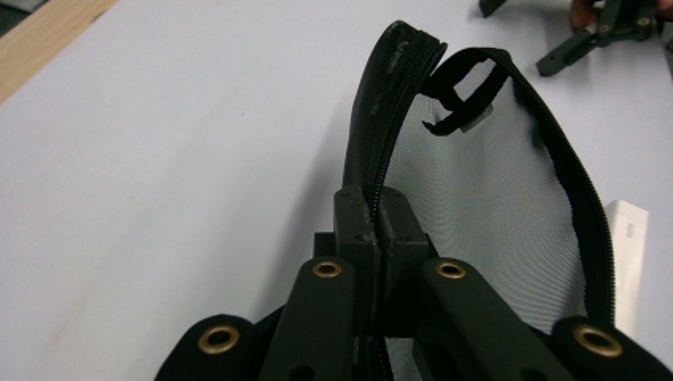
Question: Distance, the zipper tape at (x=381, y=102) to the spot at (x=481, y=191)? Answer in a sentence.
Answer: As the crow flies, the zipper tape at (x=381, y=102) to the spot at (x=481, y=191) is 4.3in.

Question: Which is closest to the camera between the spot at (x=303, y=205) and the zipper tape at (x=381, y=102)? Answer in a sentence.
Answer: Of the spot at (x=303, y=205) and the zipper tape at (x=381, y=102), the camera is closer to the zipper tape at (x=381, y=102).

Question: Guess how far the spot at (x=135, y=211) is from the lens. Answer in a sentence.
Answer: The depth of the spot at (x=135, y=211) is 8.8in.

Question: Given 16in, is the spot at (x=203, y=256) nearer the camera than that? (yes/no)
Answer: yes

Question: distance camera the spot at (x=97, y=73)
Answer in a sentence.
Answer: The estimated depth of the spot at (x=97, y=73) from the camera is 11.2in.

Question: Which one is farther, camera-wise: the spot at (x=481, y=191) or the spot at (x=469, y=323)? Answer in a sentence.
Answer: Between the spot at (x=469, y=323) and the spot at (x=481, y=191), the one that lies farther from the camera is the spot at (x=481, y=191).

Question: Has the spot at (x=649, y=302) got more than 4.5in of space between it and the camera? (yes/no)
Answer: yes

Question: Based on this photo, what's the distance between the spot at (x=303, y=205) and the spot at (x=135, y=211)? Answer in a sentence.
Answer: The spot at (x=303, y=205) and the spot at (x=135, y=211) are 4.3in apart.

